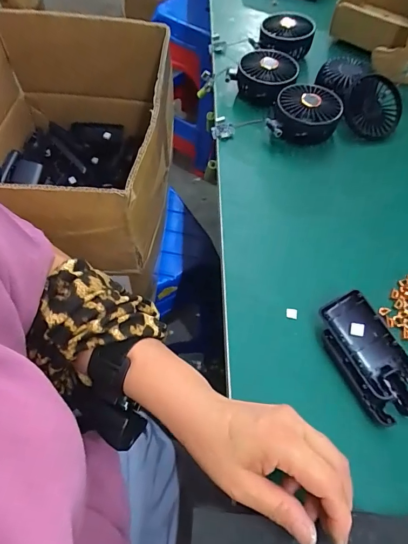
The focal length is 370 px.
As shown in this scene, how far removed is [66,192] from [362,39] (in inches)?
25.74

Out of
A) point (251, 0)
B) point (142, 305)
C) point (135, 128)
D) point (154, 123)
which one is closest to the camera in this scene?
point (142, 305)

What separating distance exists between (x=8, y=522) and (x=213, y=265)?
543mm

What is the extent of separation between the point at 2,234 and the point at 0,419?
127 millimetres

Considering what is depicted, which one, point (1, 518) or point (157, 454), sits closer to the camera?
point (1, 518)

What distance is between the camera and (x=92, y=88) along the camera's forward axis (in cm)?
64.9

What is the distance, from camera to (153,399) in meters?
0.29

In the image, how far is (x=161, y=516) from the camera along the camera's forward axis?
44.8 centimetres

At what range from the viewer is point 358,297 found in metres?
0.35

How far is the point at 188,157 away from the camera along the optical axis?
146.3 centimetres

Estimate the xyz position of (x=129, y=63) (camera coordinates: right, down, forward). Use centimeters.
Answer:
(-12.0, -33.4, 59.6)

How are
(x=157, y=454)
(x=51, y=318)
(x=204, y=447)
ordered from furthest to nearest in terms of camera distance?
(x=157, y=454) > (x=51, y=318) > (x=204, y=447)

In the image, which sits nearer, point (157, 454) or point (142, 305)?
point (142, 305)

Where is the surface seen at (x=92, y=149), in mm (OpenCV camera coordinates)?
(-211, -231, 698)

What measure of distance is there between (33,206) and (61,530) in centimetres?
28.8

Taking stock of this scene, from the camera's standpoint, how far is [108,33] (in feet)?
1.84

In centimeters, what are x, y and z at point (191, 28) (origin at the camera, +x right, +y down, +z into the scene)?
(-3.7, -74.2, 113.1)

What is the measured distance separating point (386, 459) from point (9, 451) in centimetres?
29.0

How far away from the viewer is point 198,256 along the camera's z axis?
69.5 cm

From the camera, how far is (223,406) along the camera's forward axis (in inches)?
10.77

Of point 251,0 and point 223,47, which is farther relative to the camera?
point 251,0

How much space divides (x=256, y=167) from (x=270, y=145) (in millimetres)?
53

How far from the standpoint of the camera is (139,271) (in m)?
0.47
